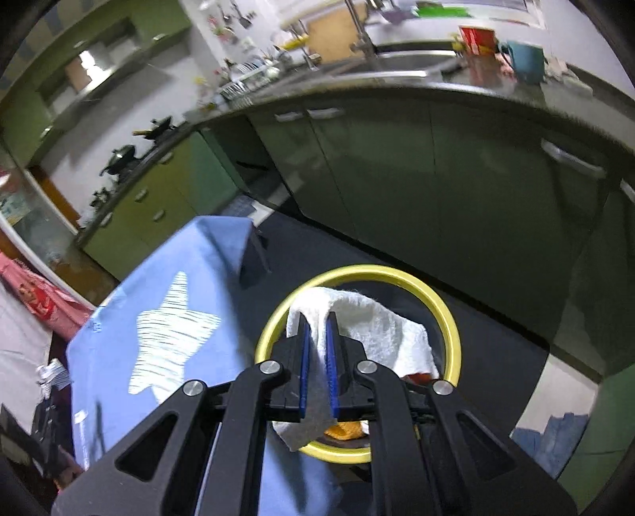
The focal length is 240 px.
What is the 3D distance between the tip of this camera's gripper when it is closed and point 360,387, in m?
0.058

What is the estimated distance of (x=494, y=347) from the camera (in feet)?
2.184

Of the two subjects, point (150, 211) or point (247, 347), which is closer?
point (247, 347)

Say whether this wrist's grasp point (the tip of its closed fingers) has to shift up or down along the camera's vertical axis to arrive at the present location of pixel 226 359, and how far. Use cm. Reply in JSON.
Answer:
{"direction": "down", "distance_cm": 7.0}

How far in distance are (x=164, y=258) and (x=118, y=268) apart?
1653 millimetres

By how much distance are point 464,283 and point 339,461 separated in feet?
2.480

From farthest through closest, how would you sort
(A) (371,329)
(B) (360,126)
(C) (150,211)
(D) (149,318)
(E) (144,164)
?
(C) (150,211), (E) (144,164), (B) (360,126), (D) (149,318), (A) (371,329)

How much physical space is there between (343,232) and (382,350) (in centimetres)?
103.4

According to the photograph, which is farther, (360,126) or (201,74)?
(201,74)

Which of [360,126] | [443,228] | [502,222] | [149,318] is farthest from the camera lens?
[443,228]

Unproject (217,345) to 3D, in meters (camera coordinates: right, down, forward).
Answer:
(-0.111, 0.097, 0.249)

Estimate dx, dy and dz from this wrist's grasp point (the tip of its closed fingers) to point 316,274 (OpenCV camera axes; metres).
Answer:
(0.006, 0.035, 1.041)

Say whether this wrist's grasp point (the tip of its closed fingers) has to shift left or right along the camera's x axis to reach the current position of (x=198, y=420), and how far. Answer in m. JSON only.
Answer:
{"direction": "left", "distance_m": 0.035}

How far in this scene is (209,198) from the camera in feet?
5.876

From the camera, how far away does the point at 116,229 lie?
53.26 inches

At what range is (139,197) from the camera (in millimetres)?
1402

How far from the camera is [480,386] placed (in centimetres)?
60.9

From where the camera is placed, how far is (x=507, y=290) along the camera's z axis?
57.2cm

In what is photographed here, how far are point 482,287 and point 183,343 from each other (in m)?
0.823

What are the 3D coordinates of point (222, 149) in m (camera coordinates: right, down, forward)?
(-0.625, -0.746, 1.451)

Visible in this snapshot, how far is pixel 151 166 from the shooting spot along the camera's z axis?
1372 mm

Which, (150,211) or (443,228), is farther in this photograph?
(150,211)

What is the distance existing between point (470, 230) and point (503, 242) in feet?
0.325

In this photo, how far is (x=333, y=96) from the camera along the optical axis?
529 millimetres

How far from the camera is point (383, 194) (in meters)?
0.718

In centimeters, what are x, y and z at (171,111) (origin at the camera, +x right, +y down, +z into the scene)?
(-130.9, -134.4, 163.8)

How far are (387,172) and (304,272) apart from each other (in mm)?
700
